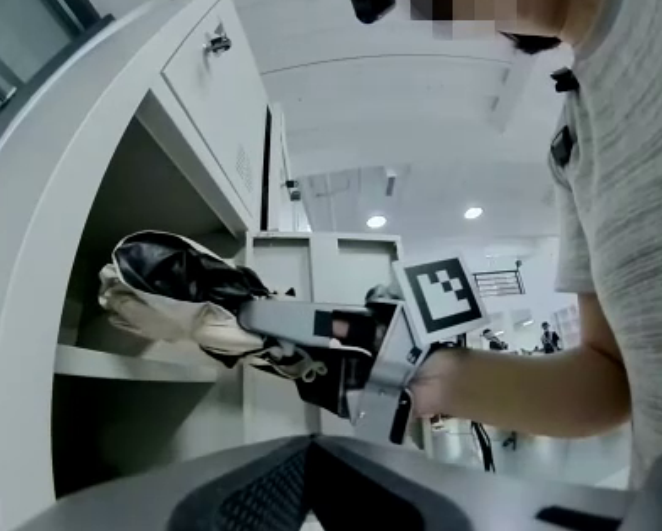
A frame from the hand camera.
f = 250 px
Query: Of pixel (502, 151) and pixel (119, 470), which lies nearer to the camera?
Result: I'd say pixel (119, 470).
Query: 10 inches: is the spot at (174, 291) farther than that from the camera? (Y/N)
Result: N
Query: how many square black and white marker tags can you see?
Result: there's just one marker tag.
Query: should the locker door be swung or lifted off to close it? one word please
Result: swung
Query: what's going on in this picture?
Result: someone in a grey t-shirt is using a hand-held gripper with a marker tag on it to hold a black and cream soft item at an open locker.
